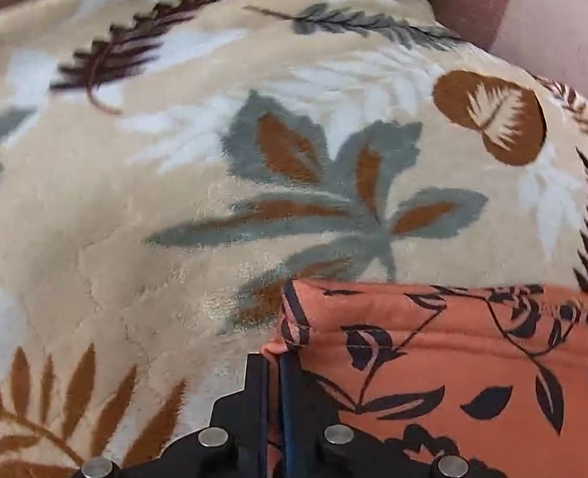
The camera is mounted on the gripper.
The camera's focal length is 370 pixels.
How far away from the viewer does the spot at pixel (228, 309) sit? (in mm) 141 millimeters.
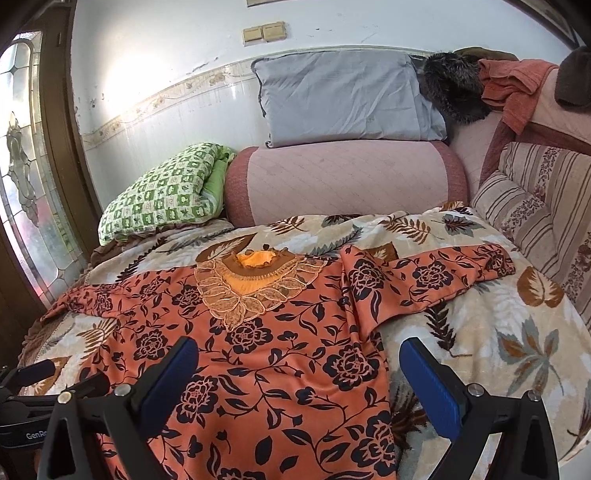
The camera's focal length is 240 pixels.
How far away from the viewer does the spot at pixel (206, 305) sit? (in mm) 416 millimeters.
